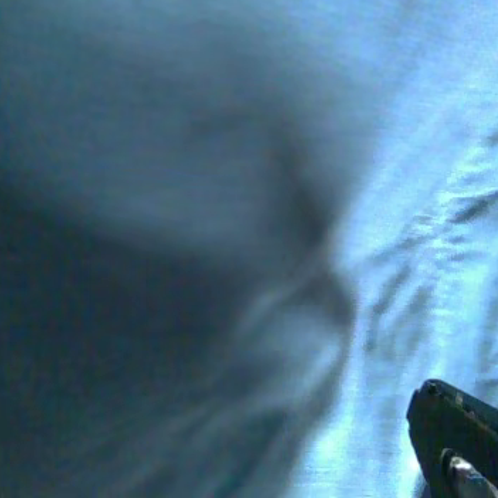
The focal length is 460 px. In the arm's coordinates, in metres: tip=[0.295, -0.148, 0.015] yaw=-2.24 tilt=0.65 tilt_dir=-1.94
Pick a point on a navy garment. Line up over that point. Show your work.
Navy garment: pixel (234, 183)
Going straight down, the gripper lands at: (130, 355)
Error right in the picture ≈ 0.035 m
Error up in the picture ≈ 0.041 m
Picture right, in the arm's axes = (cos(yaw), sin(yaw)) = (cos(-2.24), sin(-2.24)) = (-0.620, -0.784)
Picture up, in the arm's axes = (-sin(yaw), cos(yaw)) = (0.784, -0.620)
Move = error right × picture right + error up × picture up = 0.035 × (-0.620, -0.784) + 0.041 × (0.784, -0.620) = (0.010, -0.053) m
New position = tip + move = (0.295, -0.148) + (0.010, -0.053) = (0.305, -0.201) m
Distance to move = √(0.010² + (-0.053)²) = 0.054 m
Lined up before moving (within 0.02 m)? 0.054 ≥ 0.02, so no
